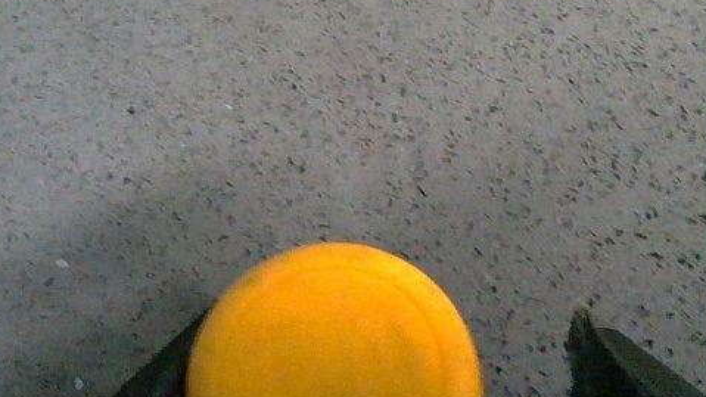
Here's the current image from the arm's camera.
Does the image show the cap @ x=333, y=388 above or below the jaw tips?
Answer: below
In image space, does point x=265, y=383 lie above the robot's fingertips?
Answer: no
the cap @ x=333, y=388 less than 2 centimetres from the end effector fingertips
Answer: no
